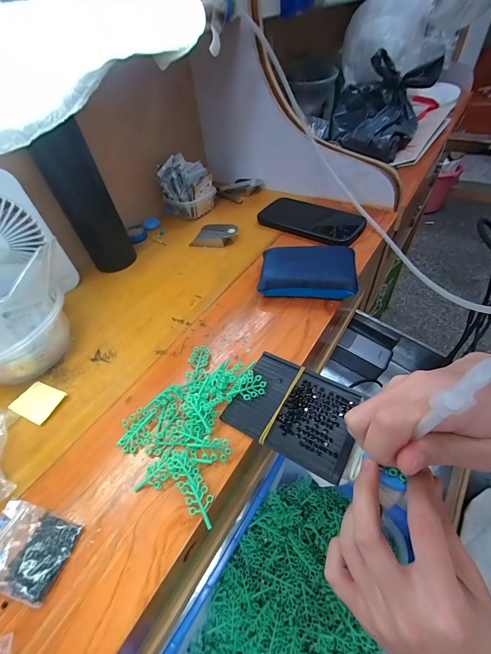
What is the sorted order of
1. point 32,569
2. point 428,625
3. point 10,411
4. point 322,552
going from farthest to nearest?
point 322,552 > point 10,411 > point 32,569 > point 428,625

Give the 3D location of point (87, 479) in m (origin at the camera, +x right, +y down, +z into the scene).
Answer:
(-0.131, 0.127, 0.233)

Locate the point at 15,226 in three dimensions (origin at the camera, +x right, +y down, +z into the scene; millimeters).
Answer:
(-269, -116, 337)

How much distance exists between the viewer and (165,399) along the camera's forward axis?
26.6 centimetres

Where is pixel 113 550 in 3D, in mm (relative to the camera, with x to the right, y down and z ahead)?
(-94, 159, 197)

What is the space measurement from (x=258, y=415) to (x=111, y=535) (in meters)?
0.14

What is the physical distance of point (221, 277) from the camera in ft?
1.32

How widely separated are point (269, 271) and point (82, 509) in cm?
29.1

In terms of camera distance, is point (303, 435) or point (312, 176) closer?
point (303, 435)

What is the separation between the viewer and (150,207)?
531 mm

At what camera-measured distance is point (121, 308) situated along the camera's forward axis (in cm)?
37.8

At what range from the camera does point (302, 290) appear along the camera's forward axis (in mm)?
342

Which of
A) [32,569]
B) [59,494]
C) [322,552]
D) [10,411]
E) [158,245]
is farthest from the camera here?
[158,245]

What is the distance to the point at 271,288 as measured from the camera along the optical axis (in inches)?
13.59

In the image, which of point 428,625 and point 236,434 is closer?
point 428,625

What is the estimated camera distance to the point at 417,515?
0.18m

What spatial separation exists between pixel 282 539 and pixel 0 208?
50.0cm

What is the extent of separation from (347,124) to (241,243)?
1.380 ft

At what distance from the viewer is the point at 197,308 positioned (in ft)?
1.19

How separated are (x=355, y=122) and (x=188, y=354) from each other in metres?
0.64

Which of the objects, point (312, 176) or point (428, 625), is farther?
point (312, 176)

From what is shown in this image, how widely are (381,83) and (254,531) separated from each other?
83.2cm

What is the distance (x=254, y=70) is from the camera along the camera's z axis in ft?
1.41
